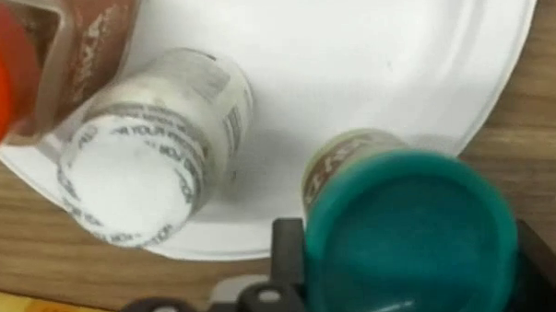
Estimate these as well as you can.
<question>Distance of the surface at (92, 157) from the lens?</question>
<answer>7.3 in</answer>
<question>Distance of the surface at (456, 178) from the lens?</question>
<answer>6.0 in</answer>
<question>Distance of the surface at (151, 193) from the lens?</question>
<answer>7.3 in</answer>
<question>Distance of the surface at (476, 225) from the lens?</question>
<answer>6.1 in</answer>
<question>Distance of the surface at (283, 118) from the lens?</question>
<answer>10.3 in</answer>
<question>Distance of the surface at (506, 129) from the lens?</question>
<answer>10.1 in</answer>
